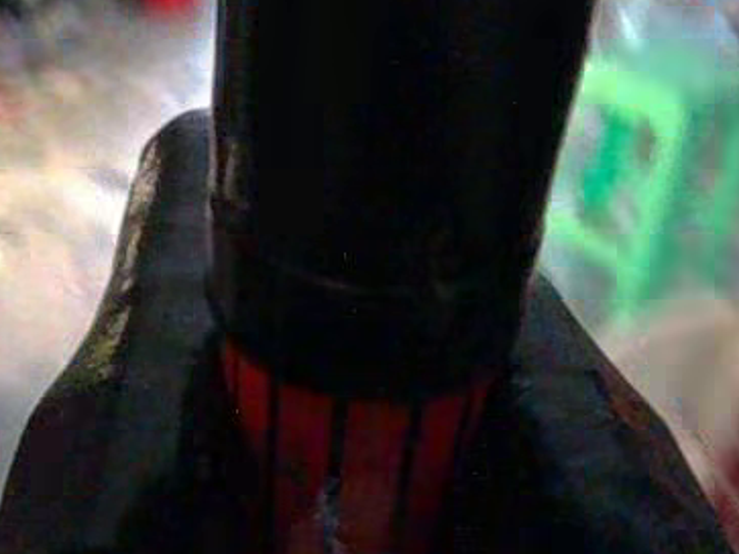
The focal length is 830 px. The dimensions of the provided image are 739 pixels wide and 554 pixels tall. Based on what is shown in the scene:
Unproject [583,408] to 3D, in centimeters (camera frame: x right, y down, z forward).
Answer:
(1.6, 1.0, 6.5)

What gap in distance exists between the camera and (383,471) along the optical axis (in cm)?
6.4

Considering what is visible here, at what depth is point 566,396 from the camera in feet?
0.216

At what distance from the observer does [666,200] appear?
134.6 centimetres

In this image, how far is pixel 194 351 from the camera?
6.2 cm

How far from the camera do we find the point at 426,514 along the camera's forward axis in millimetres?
69

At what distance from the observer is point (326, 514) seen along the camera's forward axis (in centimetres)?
6.7

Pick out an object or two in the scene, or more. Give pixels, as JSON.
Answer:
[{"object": "black grip", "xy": [391, 60]}]

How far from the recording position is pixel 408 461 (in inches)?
2.51

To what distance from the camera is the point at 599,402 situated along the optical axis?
66 mm

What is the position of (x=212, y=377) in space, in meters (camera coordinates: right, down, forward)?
(-0.012, 0.008, 0.062)

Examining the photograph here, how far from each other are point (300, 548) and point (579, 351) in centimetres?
2.8

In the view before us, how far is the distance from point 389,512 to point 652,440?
0.021m
